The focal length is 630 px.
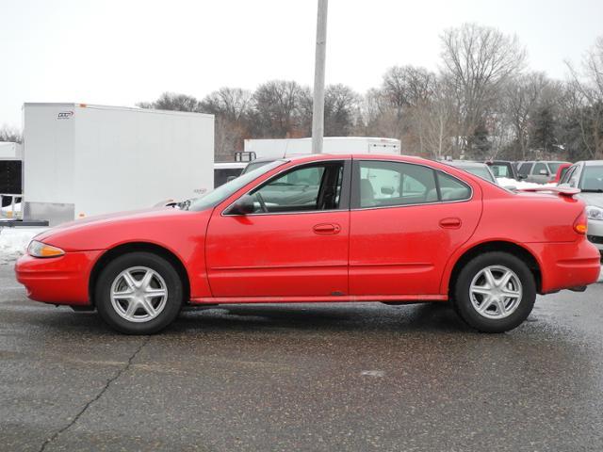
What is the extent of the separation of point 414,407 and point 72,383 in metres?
2.17

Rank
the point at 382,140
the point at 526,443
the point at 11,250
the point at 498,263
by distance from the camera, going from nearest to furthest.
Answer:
1. the point at 526,443
2. the point at 498,263
3. the point at 11,250
4. the point at 382,140

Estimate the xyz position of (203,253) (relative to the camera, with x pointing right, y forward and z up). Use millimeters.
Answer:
(-798, 5180, -227)

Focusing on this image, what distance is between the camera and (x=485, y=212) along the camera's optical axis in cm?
535

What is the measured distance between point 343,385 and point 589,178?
8.62 metres

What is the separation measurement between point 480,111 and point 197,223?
227 ft

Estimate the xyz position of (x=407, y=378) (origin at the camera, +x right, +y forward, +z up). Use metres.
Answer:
(0.72, 4.30, -1.03)

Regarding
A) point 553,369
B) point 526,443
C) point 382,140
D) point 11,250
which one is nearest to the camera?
point 526,443

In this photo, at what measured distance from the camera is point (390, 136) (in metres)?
60.6

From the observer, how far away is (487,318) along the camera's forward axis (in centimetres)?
537

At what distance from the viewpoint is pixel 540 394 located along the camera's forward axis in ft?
13.2

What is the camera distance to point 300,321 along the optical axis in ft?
19.3

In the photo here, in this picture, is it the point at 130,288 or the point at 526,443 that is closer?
the point at 526,443

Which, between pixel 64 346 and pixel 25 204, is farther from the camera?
pixel 25 204

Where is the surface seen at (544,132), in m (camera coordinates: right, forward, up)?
(26.65, 69.56, 10.30)

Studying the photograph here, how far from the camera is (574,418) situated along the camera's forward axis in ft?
11.9

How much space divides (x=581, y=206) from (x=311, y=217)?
93.6 inches

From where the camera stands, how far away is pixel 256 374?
4328 mm

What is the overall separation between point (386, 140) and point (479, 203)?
57.7 ft

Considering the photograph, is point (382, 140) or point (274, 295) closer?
point (274, 295)

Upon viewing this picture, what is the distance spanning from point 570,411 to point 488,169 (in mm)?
9269

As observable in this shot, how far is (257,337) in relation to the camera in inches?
208

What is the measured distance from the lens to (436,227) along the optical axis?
5.29 metres
